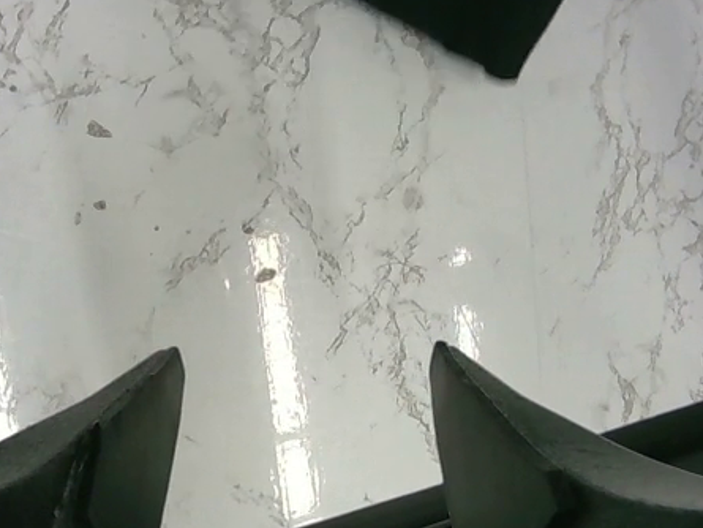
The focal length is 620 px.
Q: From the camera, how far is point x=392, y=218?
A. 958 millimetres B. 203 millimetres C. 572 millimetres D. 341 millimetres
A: D
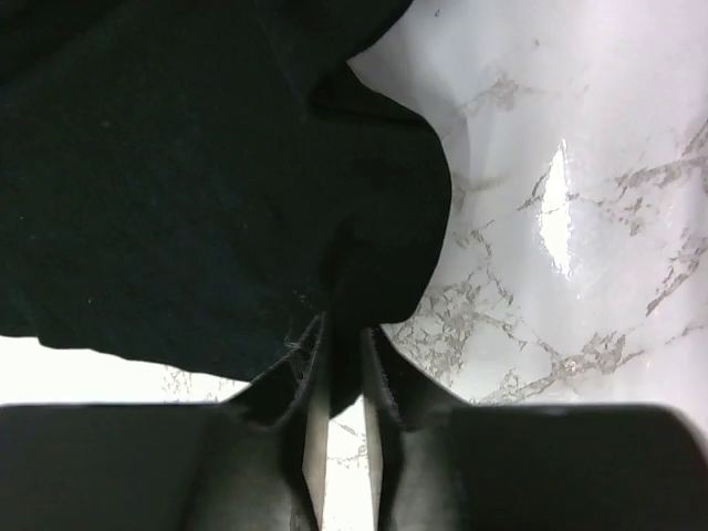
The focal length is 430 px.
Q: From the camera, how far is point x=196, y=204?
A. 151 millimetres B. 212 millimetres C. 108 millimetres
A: A
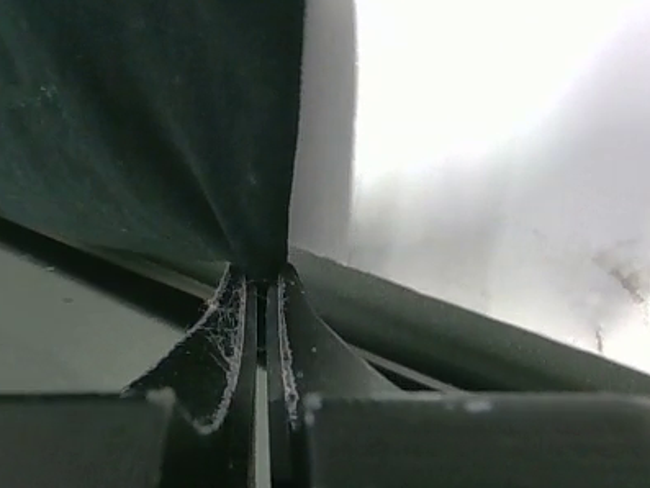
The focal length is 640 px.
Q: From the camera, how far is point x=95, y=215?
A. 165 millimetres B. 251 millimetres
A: A
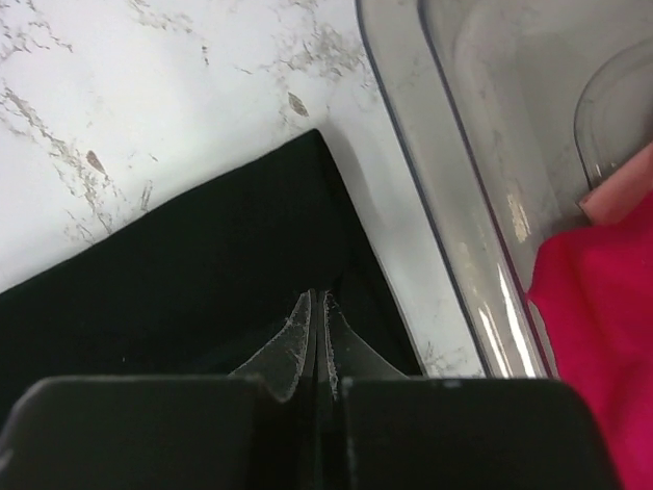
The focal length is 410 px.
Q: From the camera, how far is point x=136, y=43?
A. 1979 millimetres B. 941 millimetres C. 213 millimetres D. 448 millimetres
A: C
